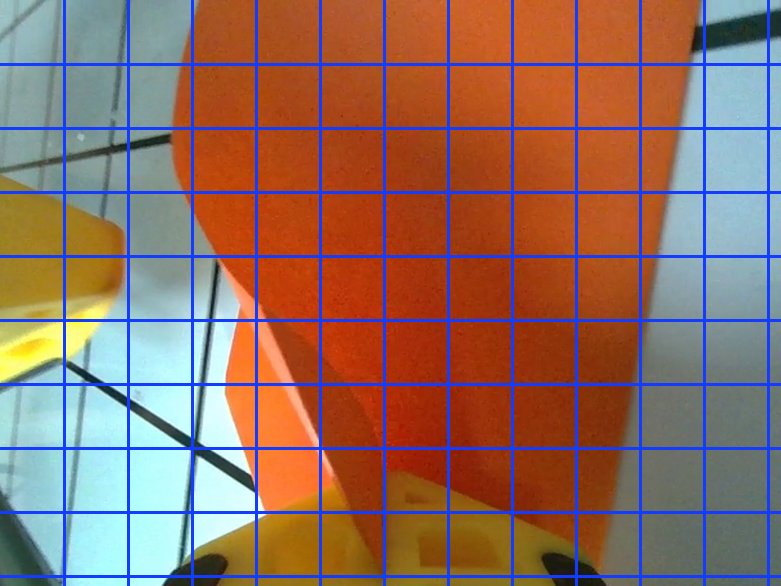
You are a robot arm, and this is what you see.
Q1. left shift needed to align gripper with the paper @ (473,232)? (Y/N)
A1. N

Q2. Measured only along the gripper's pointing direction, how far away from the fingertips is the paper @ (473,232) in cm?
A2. Roughly 2.5 cm

